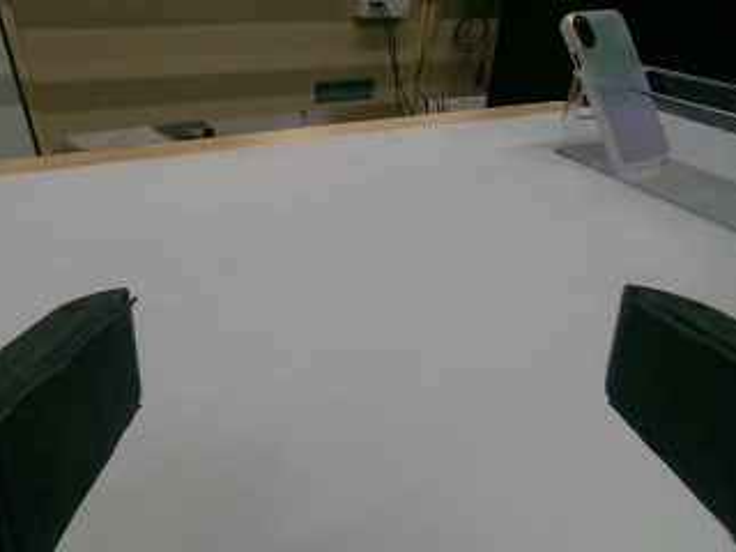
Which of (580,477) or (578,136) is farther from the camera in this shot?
(578,136)

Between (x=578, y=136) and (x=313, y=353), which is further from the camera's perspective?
(x=578, y=136)

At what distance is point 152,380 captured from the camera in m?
0.206

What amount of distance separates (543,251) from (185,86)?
129.5 centimetres

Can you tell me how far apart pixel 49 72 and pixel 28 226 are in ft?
3.737

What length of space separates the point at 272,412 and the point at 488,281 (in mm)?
152

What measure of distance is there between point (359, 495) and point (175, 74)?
1.402m

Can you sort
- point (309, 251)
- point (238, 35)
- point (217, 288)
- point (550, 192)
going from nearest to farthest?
point (217, 288)
point (309, 251)
point (550, 192)
point (238, 35)

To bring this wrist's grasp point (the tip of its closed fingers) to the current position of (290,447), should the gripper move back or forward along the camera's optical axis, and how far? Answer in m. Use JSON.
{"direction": "forward", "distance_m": 0.072}

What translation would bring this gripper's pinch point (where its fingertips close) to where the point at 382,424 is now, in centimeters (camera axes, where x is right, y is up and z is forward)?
(0.7, -5.2, 8.6)

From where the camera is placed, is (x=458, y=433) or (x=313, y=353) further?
(x=313, y=353)

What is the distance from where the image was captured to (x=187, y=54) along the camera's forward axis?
1299 millimetres

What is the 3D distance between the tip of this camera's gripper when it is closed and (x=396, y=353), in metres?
0.126

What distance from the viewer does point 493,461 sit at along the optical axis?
0.190 m

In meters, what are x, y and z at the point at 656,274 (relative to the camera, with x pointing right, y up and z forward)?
(0.171, 0.001, 0.315)

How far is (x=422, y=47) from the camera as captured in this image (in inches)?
64.66

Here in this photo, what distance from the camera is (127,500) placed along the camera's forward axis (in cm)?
16.1

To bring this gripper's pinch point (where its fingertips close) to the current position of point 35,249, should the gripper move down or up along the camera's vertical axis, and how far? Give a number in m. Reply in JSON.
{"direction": "up", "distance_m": 0.023}

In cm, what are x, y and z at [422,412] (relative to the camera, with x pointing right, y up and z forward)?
(2.1, -5.6, 20.6)

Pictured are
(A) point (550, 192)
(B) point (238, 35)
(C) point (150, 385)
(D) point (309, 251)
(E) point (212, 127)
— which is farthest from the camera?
(E) point (212, 127)

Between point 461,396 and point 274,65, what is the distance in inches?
56.09

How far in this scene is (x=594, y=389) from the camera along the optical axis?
0.746 feet

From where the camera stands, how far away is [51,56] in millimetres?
1145

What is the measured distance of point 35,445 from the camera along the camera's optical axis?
0.059m

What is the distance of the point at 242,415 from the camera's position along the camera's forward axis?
0.196 meters

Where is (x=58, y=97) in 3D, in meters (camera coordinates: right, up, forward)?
(-0.792, 0.457, 1.199)

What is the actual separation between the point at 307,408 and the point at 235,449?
0.110ft
